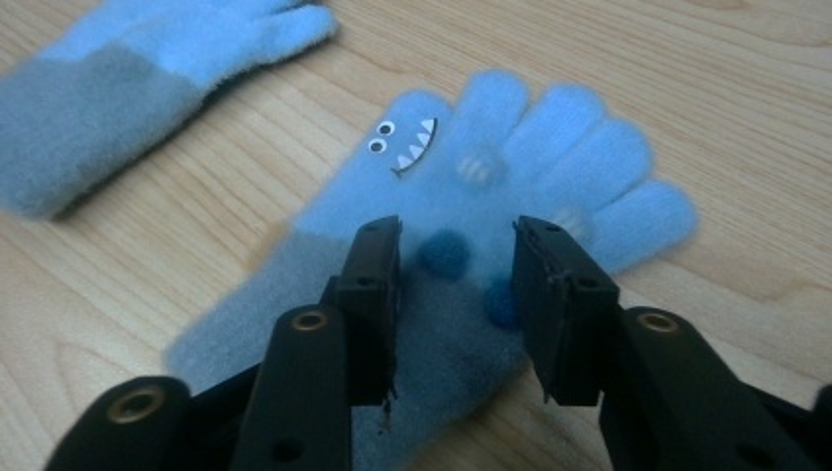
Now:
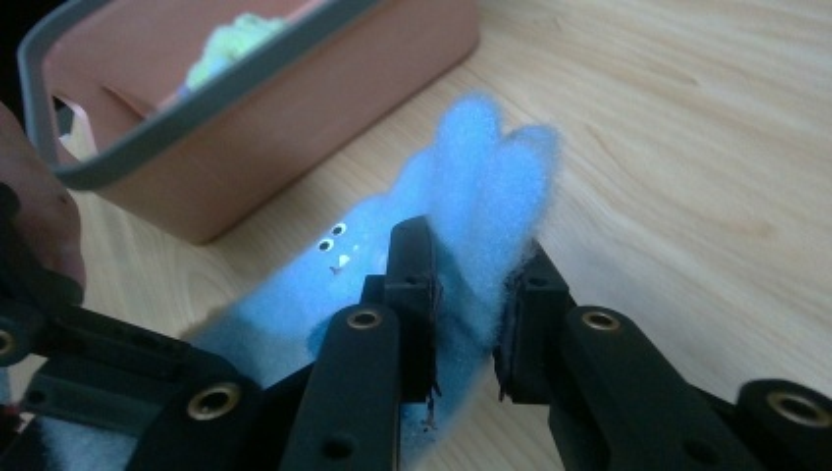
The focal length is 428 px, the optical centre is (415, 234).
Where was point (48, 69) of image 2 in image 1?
out of view
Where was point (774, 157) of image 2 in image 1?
out of view
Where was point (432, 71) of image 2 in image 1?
out of view
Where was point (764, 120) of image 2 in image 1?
out of view
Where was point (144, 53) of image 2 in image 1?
out of view
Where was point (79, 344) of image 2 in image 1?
moved
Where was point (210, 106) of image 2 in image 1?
out of view
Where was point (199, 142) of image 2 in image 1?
out of view
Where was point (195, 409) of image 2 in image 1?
on the gripper
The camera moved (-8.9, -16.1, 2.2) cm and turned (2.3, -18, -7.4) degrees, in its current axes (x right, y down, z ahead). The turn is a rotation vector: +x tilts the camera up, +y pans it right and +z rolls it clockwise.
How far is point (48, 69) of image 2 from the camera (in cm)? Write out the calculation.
Match in image 1: out of view, so can't triangulate
Depth ~ 28.3 cm
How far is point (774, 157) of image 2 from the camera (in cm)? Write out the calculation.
Match in image 1: out of view, so can't triangulate
Depth ~ 19.8 cm
